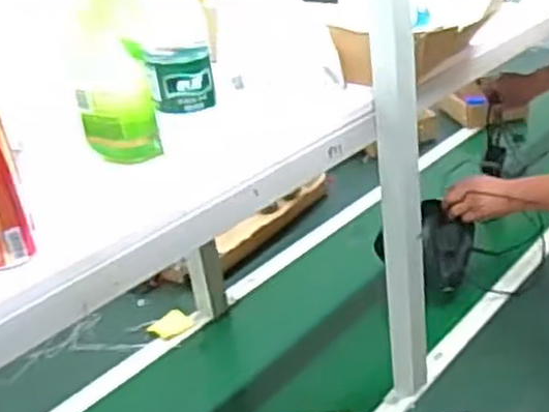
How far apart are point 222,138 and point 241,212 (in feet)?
0.87

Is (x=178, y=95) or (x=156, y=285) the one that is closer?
(x=178, y=95)

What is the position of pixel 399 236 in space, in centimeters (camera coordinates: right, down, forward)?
(17.8, 4.3, 111.6)

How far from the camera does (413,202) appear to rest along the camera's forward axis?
1.10 metres

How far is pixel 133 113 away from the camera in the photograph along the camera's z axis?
89.4 centimetres

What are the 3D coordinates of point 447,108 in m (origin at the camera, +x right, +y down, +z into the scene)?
(0.503, -0.291, 2.265)

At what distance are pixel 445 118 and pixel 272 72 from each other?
1326mm

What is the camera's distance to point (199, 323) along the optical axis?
152.3 cm

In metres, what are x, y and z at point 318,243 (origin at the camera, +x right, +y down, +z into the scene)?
(0.100, 0.080, 1.716)

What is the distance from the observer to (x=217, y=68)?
110.7 centimetres

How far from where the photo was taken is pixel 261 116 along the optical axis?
3.716ft

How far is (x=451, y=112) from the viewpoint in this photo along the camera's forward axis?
88.73 inches

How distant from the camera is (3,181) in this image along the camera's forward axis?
0.74m

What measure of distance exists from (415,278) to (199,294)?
1.650 feet

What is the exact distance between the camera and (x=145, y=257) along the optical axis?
0.83 meters

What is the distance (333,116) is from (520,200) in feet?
1.67

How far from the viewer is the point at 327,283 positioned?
1742 mm

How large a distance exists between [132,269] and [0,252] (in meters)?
0.12

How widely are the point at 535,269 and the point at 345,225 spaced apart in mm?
449
